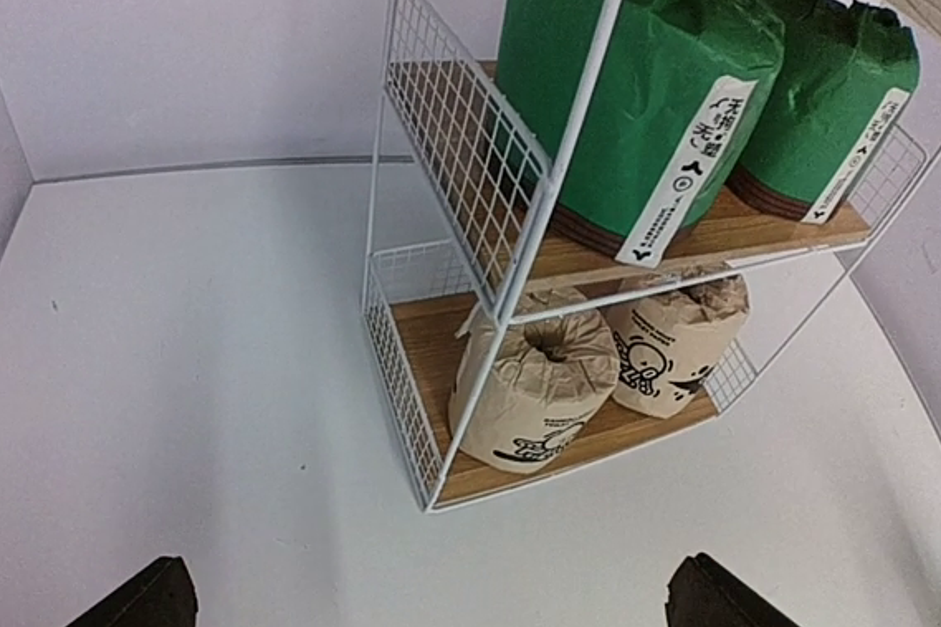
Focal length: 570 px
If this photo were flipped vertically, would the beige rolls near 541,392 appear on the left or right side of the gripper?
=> right
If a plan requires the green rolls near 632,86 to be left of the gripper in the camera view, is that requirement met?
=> no
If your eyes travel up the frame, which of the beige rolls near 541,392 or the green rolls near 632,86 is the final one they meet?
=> the green rolls
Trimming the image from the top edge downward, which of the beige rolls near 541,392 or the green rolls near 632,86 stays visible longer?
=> the beige rolls
